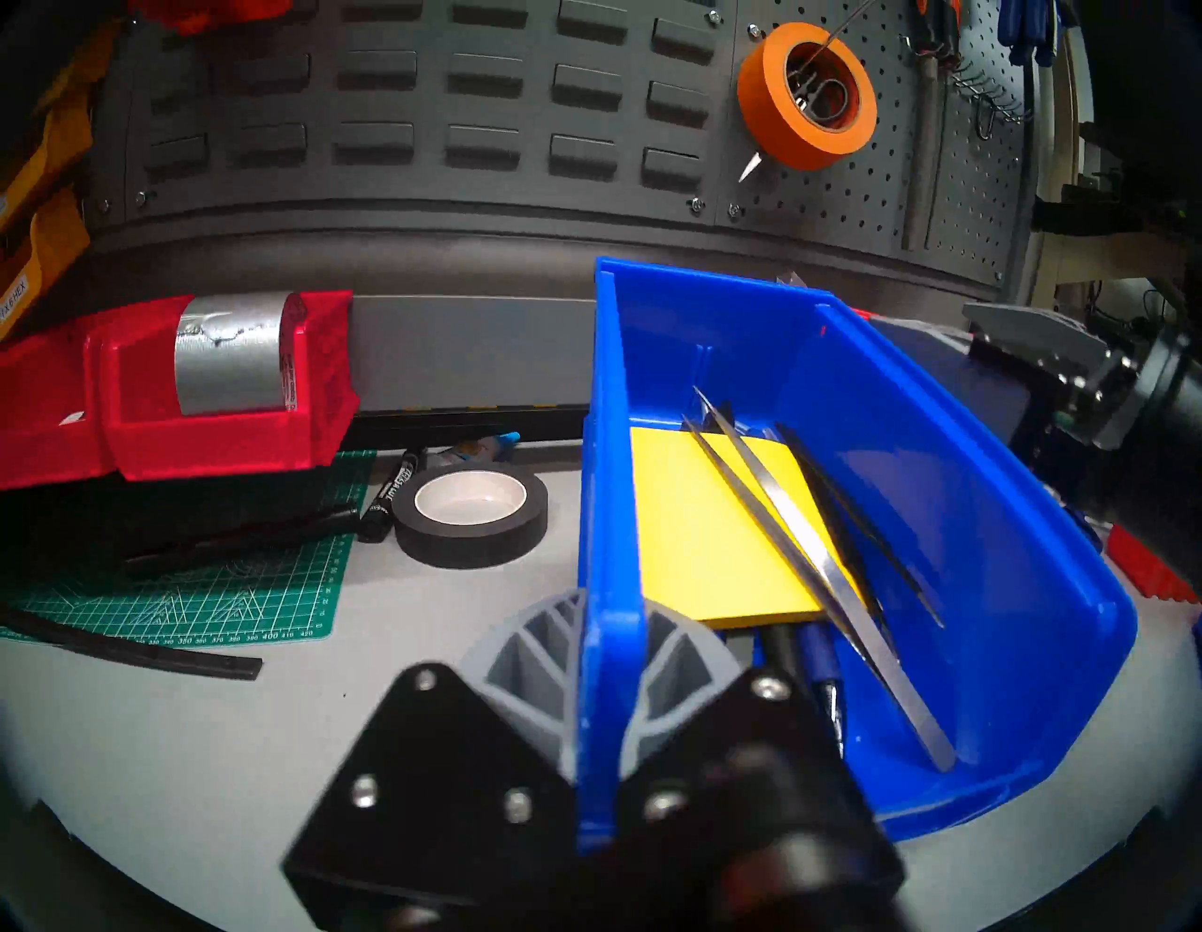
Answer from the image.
Suppose the black tape roll located at [435, 541] were placed in the yellow notepad's spot. Would it appear smaller in the camera image than it does now?
A. yes
B. no
Answer:
B
In a mirrored copy of this image, which would be further left, the yellow notepad or the grey tape roll located at [231, 337]?
A. the grey tape roll
B. the yellow notepad
Answer:
B
Which side of the black tape roll located at [435, 541] would I tap, right or left as seen in the image, to move it closer to the yellow notepad?
A. left
B. right
Answer:
A
Does nudging the grey tape roll located at [231, 337] toward the right edge of the picture mean closing in on the black tape roll located at [435, 541] sideways?
A. yes
B. no
Answer:
A
If the photo is rotated 90 degrees clockwise, which ends up farther right: the yellow notepad or the grey tape roll located at [231, 337]?
A. the yellow notepad
B. the grey tape roll
Answer:
B
Printing this photo line by line beginning at the top, would the yellow notepad start printing earlier than the grey tape roll located at [231, 337]?
A. no
B. yes
Answer:
A
